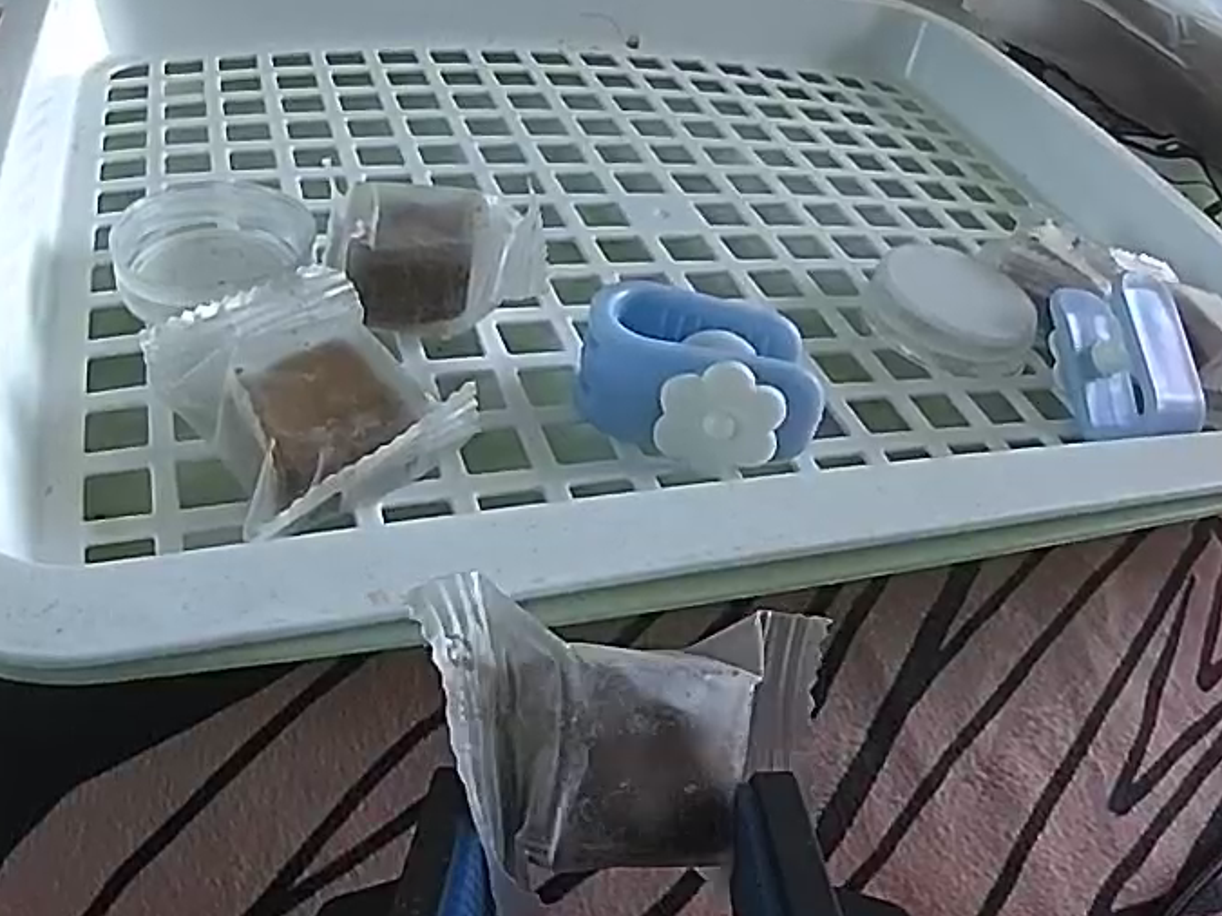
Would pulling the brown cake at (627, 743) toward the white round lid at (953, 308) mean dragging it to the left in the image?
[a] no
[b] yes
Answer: [a] no
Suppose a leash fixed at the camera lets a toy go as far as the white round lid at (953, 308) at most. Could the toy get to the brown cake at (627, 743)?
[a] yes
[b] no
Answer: [a] yes
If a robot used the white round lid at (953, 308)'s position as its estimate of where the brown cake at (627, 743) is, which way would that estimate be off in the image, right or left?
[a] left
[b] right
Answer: [b] right
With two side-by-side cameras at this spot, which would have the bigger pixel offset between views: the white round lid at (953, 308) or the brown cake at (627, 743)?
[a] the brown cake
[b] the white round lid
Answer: [a] the brown cake
